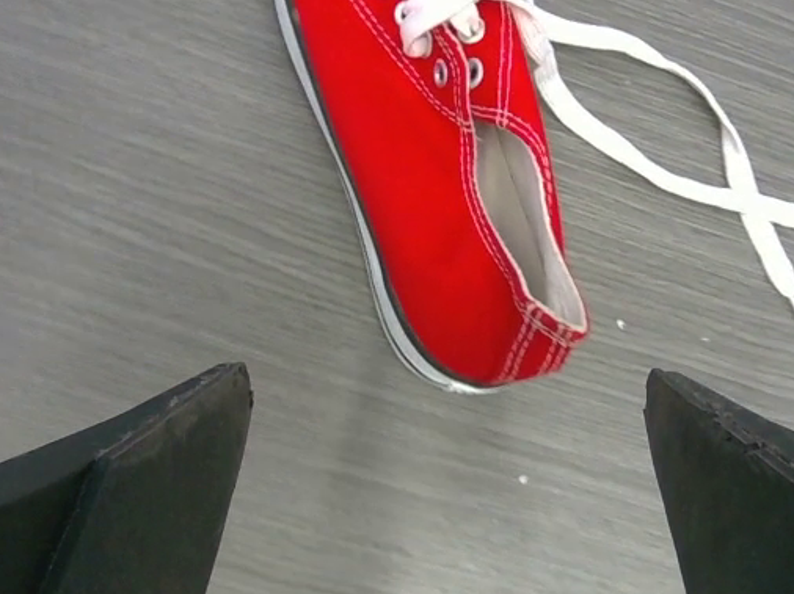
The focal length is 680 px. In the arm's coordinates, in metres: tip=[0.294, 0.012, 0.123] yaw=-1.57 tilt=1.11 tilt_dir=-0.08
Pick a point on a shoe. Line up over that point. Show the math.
Shoe: at (418, 35)
Spot straight below the gripper: (402, 417)
Error right in the image ≈ -0.001 m
Error up in the image ≈ 0.121 m
Image right, in the arm's axes = (cos(yaw), sin(yaw)) = (cos(-1.57), sin(-1.57)) = (0.001, -1.000)
Image up, in the arm's axes = (-sin(yaw), cos(yaw)) = (1.000, 0.001)
Move = error right × image right + error up × image up = -0.001 × (0.001, -1.000) + 0.121 × (1.000, 0.001) = (0.121, 0.001) m
Goal = tip + move = (0.294, 0.012) + (0.121, 0.001) = (0.415, 0.013) m
Length of the move = √(0.121² + 0.001²) = 0.121 m
Lined up before the move (within 0.02 m)? 0.121 ≥ 0.02, so no
